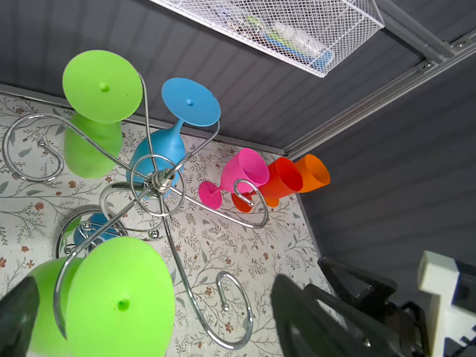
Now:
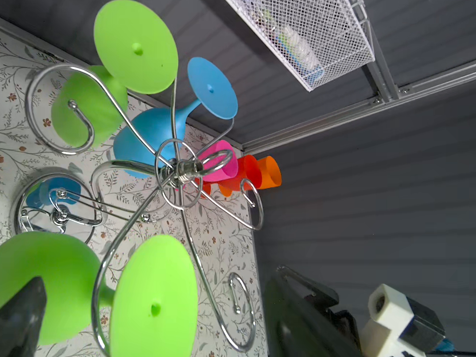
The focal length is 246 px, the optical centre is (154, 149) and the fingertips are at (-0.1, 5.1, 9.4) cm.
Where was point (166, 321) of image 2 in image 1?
[137, 314]
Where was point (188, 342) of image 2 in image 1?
[167, 332]
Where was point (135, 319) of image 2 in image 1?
[98, 313]
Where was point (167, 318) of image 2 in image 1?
[138, 311]
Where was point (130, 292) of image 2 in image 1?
[89, 289]
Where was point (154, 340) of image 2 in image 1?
[123, 332]
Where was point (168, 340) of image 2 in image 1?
[141, 330]
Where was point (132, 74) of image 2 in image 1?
[99, 109]
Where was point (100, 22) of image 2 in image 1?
[68, 75]
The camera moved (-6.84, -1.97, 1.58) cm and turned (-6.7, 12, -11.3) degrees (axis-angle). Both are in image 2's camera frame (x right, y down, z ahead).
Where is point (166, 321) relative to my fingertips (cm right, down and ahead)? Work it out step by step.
Match in image 1: (137, 314)
Lens distortion: small
Without the rotation = (137, 314) rotated by (6.7, -12, 11.3) degrees = (58, 271)
Shift in x = 58 - 166 = -108 px
Pixels from centre = 58 - 154 = -96 px
Depth = (focal length × move right - pixels from centre × move ahead) / shift = (246 × (-6.84) - (-96) × 1.58) / (-108) = (-1682.64 - (-151.68)) / (-108) = -1530.96 / (-108) = 14.2 cm
Right of the camera ≈ 0.7 cm
Down from the camera ≈ 9.3 cm
Offset = (right, down, depth) - fingertips = (0.7, 9.3, 14.2) - (-0.1, 5.1, 9.4) = (0.8, 4.2, 4.8) cm
Between the fingers? no
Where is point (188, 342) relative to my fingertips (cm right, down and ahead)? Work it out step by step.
Match in image 1: (167, 332)
Lens distortion: small
Without the rotation = (167, 332) rotated by (6.7, -12, 11.3) degrees = (85, 289)
Shift in x = 85 - 188 = -103 px
Pixels from centre = 85 - 154 = -69 px
Depth = (focal length × move right - pixels from centre × move ahead) / shift = (246 × (-6.84) - (-69) × 1.58) / (-103) = (-1682.64 - (-109.02)) / (-103) = -1573.62 / (-103) = 15.3 cm
Right of the camera ≈ 2.1 cm
Down from the camera ≈ 11.3 cm
Offset = (right, down, depth) - fingertips = (2.1, 11.3, 15.3) - (-0.1, 5.1, 9.4) = (2.2, 6.2, 5.9) cm
Between the fingers? no
